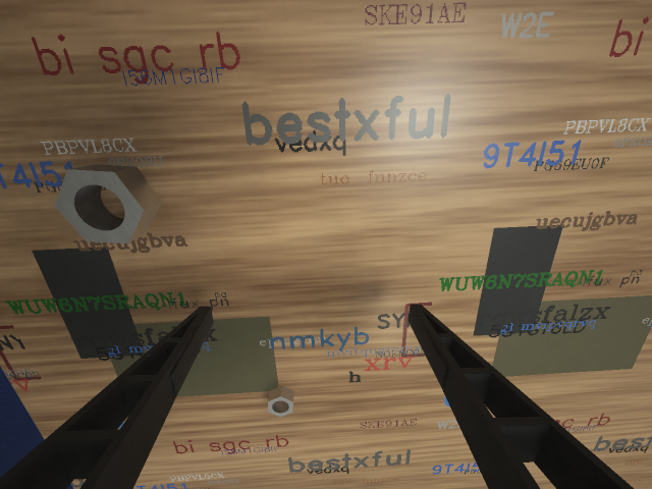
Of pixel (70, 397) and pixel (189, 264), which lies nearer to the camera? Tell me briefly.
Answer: Pixel (189, 264), by the look of it.
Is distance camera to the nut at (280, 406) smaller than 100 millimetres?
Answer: No
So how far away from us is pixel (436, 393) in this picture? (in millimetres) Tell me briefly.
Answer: 202 millimetres, roughly.
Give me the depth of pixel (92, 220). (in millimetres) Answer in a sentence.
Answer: It's 132 millimetres away.
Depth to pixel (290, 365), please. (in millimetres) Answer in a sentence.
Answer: I'd say 186 millimetres.
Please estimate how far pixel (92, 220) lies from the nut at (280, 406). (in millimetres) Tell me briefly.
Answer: About 154 millimetres, straight-line.
